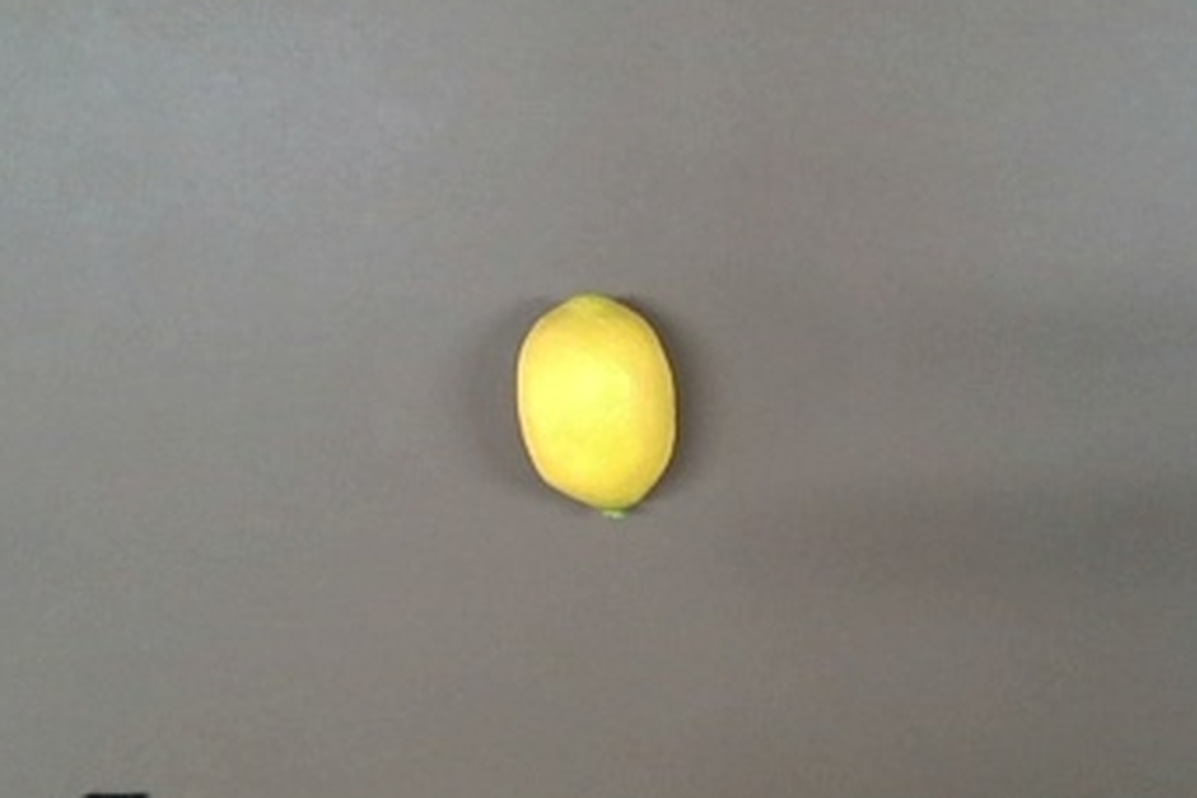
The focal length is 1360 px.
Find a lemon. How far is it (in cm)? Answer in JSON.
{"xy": [600, 404], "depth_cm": 52.2}
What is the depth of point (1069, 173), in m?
0.57
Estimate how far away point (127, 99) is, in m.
0.57
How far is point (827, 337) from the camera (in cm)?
57.8
